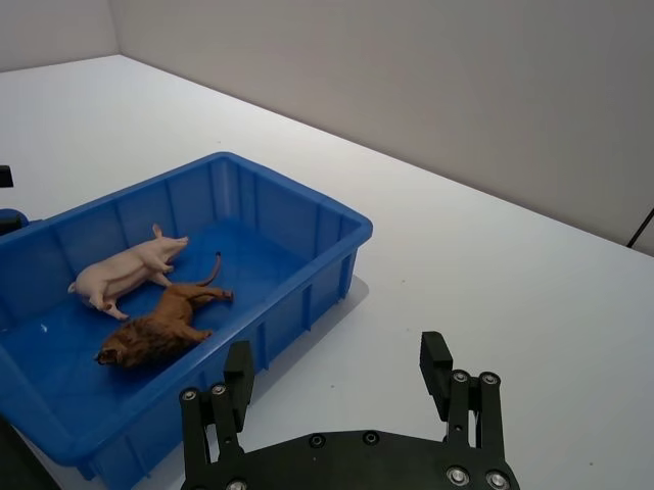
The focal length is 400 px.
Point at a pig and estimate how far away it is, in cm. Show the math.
Pixel: (126, 272)
Opposite edges: (89, 306), (178, 237)
Size in pixels = sqrt((178 - 89)^2 + (306 - 237)^2) = 113 px
Real size ≈ 8.7 cm
Distance from the camera = focal length * real size / size in pixels = 400 * 8.7 / 113 = 30.8 cm
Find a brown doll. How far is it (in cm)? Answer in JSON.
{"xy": [158, 327], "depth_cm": 26.7}
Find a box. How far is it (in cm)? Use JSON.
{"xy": [308, 281], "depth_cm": 26.3}
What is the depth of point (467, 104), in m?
0.481
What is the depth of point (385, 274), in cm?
37.6
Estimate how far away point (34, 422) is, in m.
0.176
